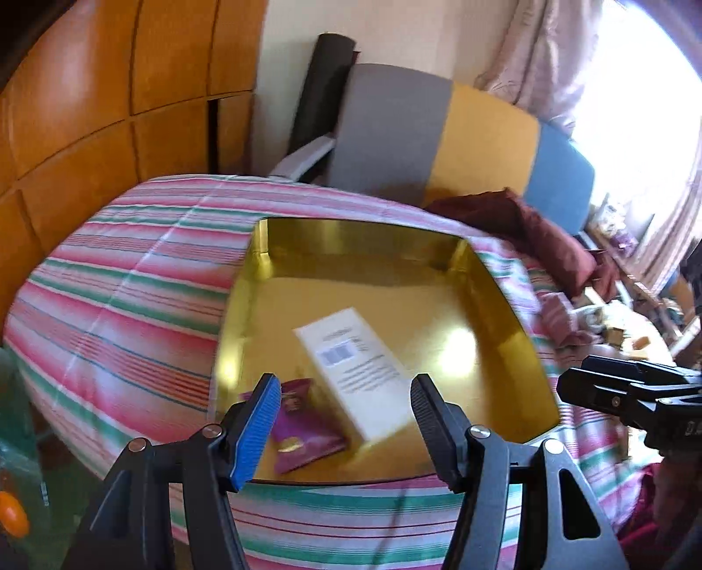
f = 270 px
Where along the depth axis is point (318, 140), counting from the camera?
a) 451 millimetres
b) 791 millimetres
c) 1387 millimetres
d) 257 millimetres
b) 791 millimetres

Who's closer to the camera, the box @ (356, 373) or point (418, 152)?
a) the box @ (356, 373)
b) point (418, 152)
a) the box @ (356, 373)

From this vantage point, how far off is point (352, 521)?
a) 143 millimetres
b) 221 millimetres
a) 143 millimetres

What's the distance between point (418, 152) and the gold tray @ (259, 281)?
a) 1118 millimetres
b) 386 millimetres
c) 785 millimetres
d) 551 millimetres
c) 785 millimetres

Is point (258, 314) further back in the scene than point (188, 381)?
a) No
b) Yes
b) Yes

The gold tray @ (259, 281): less than 600 millimetres from camera?
a) Yes
b) No
a) Yes

